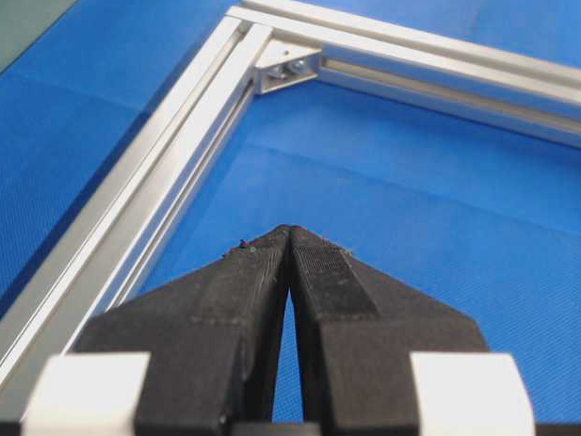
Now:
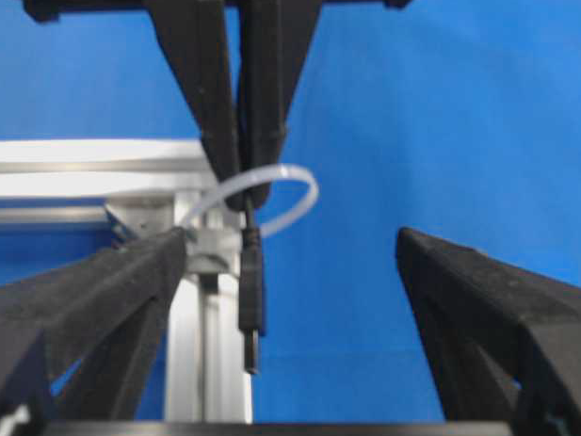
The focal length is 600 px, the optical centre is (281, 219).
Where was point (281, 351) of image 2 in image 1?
out of view
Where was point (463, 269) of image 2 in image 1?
on the gripper
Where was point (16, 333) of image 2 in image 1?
on the gripper
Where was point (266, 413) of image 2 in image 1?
out of view
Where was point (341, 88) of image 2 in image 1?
out of view
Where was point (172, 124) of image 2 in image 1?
out of view
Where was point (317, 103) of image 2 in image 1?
out of view
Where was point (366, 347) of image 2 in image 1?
out of view
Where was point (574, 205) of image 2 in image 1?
out of view
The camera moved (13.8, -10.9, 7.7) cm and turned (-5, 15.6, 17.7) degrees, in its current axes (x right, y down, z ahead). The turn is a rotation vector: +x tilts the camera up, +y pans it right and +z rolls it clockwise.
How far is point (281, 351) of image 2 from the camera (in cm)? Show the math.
Match in image 1: out of view, so can't triangulate
Estimated depth ~ 24.8 cm
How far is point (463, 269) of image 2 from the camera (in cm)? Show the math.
Match in image 1: it moves with the camera, so can't triangulate
Estimated depth ~ 11.1 cm
